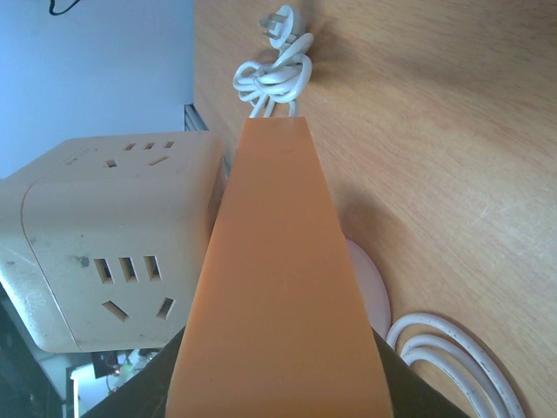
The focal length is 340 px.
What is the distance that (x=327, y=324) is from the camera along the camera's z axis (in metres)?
0.073

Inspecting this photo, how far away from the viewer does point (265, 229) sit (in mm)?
104

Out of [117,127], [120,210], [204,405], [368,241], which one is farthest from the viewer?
[117,127]

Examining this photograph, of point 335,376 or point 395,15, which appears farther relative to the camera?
point 395,15

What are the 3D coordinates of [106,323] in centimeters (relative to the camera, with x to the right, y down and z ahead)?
(-5.6, 3.9, 11.3)

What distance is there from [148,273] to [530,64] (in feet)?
0.590

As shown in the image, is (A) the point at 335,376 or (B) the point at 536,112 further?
(B) the point at 536,112

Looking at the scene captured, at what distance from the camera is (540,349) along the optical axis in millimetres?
168

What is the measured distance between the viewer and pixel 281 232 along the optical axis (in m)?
0.103

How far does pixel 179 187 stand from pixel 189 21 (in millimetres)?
698

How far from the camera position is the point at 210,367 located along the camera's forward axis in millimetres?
64

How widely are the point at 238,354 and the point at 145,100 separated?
780 millimetres

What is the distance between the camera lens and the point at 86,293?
0.109 m

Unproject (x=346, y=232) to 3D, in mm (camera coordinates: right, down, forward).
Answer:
(62, 22, 302)

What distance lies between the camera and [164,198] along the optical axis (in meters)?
0.100

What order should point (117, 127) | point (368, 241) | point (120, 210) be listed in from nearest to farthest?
point (120, 210)
point (368, 241)
point (117, 127)

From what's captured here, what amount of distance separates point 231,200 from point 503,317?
164 mm

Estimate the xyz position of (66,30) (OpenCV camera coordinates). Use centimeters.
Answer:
(-37.5, -31.6, 60.6)

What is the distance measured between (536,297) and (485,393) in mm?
64

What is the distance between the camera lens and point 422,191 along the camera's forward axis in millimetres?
218

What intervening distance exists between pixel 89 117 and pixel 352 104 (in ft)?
2.132

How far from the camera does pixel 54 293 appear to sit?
0.350ft

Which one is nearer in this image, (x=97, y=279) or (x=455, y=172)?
(x=97, y=279)
